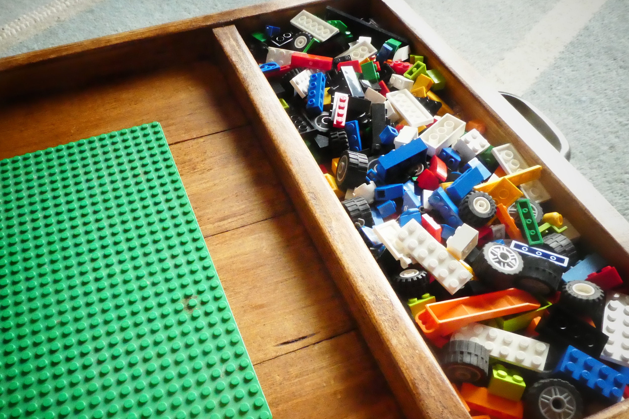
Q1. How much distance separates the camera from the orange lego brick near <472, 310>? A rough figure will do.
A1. Approximately 290 mm.

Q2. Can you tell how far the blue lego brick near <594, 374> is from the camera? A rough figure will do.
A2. Approximately 271 mm.

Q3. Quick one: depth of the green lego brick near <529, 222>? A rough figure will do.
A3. Approximately 319 mm.

